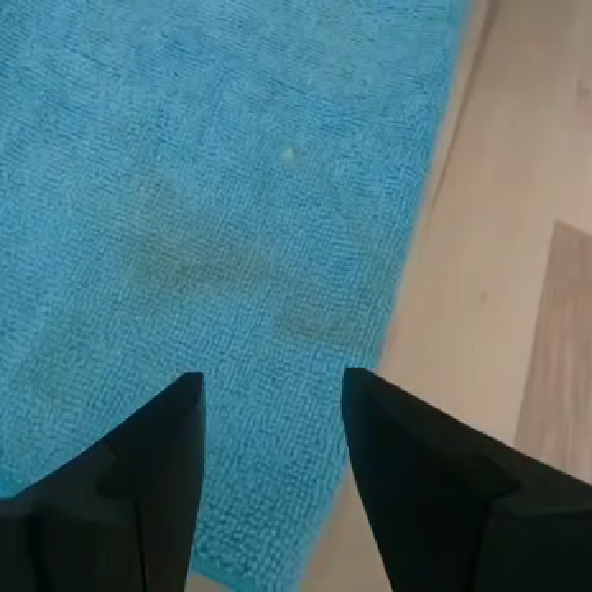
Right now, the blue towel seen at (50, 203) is 98 mm from the gripper tips.
